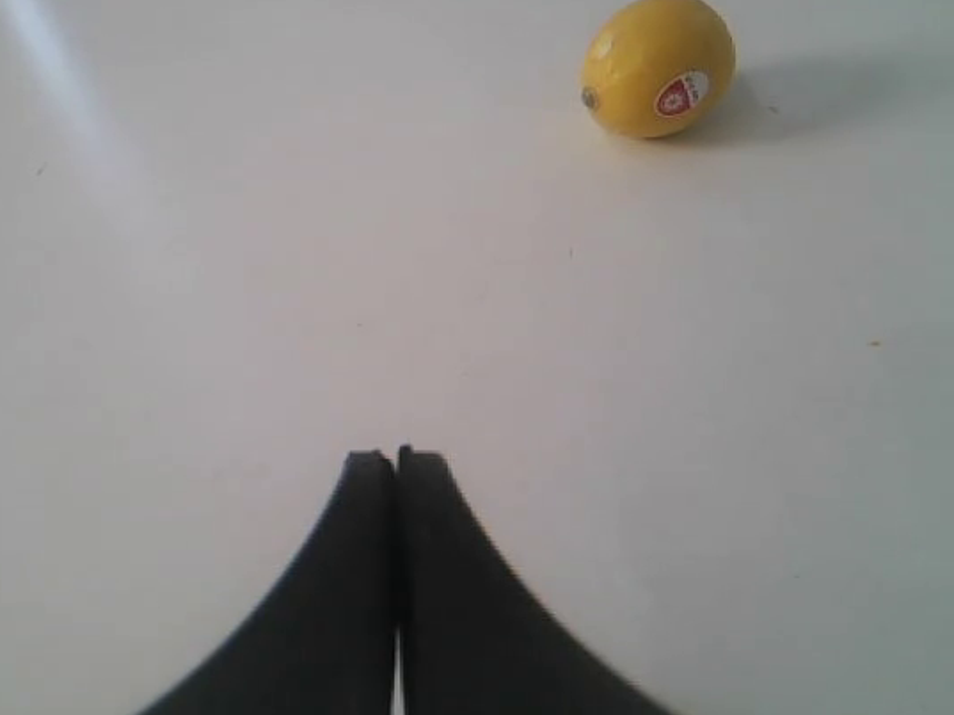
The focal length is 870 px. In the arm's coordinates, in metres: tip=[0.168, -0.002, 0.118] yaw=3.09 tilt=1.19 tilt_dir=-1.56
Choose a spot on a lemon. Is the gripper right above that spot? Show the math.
Lemon: pixel (659, 63)
Going straight down, the gripper lands: below the picture
Gap right in the picture ≈ 0.094 m
Gap up in the picture ≈ 0.245 m
Picture right, in the arm's axes = (cos(yaw), sin(yaw)) = (cos(3.09), sin(3.09)) = (-0.999, 0.052)
Picture up, in the arm's axes = (-sin(yaw), cos(yaw)) = (-0.052, -0.999)
Move = gap right × picture right + gap up × picture up = 0.094 × (-0.999, 0.052) + 0.245 × (-0.052, -0.999) = (-0.107, -0.240) m
Goal = tip + move = (0.168, -0.002) + (-0.107, -0.240) = (0.061, -0.242) m
Distance to move = √((-0.107)² + (-0.240)²) = 0.263 m
Lined up (within 0.02 m)? 0.263 ≥ 0.02, so no
